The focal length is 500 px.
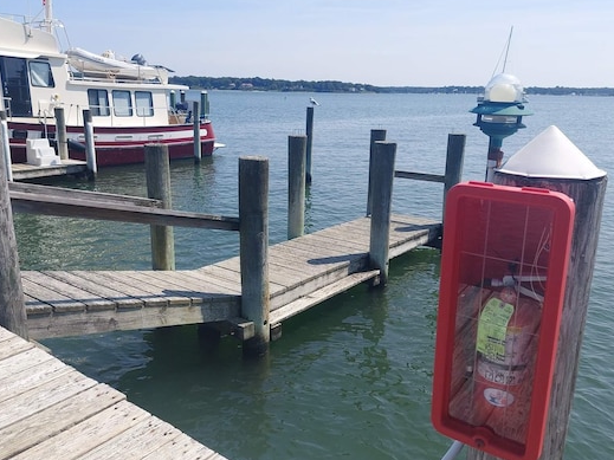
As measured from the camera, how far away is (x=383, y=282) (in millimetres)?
8199

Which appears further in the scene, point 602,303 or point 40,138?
point 40,138

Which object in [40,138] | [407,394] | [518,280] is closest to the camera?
[518,280]

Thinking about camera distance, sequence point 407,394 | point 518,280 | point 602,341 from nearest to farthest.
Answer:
point 518,280 < point 407,394 < point 602,341

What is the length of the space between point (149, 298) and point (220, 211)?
34.0 ft

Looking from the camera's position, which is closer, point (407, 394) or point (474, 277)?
point (474, 277)

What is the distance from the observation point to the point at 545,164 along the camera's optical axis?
5.59 feet

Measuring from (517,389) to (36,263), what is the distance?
10.0 m

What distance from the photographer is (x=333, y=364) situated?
6.38 meters

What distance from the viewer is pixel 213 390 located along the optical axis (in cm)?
561

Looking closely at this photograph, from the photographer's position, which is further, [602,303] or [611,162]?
[611,162]

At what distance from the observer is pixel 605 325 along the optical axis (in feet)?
25.4

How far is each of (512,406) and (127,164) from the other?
19.3 metres

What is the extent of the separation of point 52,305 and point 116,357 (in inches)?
92.2

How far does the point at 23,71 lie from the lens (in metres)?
16.6

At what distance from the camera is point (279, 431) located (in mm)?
5134

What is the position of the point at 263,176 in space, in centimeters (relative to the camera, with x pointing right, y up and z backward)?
(-47, 57, -530)

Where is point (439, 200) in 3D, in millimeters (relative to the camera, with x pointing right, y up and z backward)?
(4545, 1022, -17260)

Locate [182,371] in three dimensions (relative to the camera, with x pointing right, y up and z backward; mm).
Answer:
(-1463, -1668, -5871)

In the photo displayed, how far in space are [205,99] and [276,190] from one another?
8.97 metres

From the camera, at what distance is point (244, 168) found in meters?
5.26

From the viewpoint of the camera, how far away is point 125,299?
4616 mm

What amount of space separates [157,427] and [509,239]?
190 centimetres
